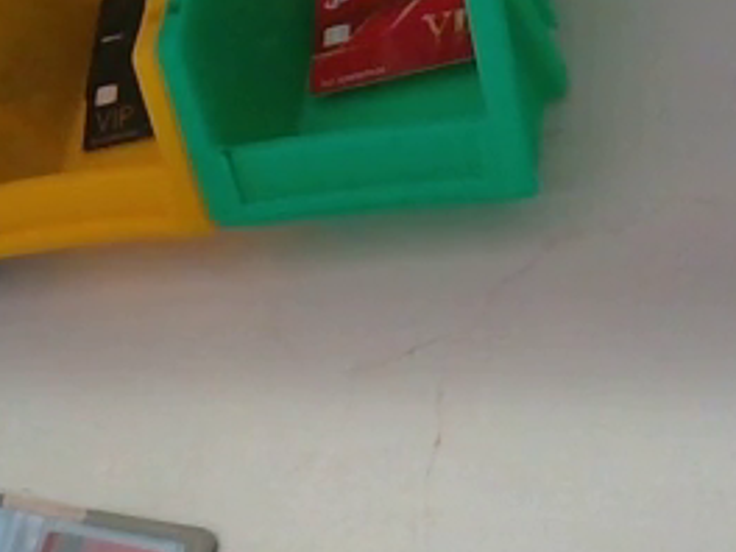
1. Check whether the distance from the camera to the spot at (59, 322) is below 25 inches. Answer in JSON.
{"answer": true}
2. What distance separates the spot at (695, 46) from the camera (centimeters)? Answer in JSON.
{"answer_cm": 36.7}
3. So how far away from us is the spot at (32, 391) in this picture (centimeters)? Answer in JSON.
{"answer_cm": 44.1}
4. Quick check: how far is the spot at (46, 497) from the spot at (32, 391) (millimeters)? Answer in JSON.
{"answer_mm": 47}
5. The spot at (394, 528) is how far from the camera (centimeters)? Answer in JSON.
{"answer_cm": 34.3}
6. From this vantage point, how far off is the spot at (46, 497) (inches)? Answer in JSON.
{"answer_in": 16.4}
